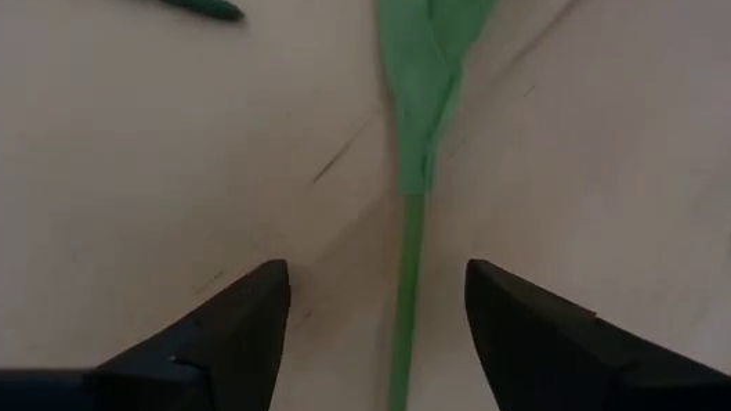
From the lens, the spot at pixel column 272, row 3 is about one hundred four millimetres away.
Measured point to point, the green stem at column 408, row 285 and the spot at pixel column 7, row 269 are ninety-four millimetres apart.
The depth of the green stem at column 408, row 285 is one hundred fourteen millimetres.
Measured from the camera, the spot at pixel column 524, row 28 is one hundred fifteen millimetres away.
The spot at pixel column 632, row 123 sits one hundred twenty-two millimetres from the camera.
